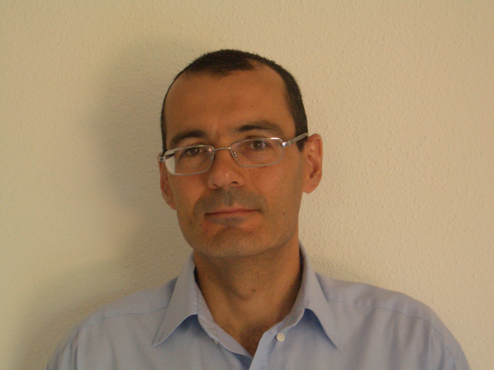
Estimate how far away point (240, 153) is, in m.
1.119
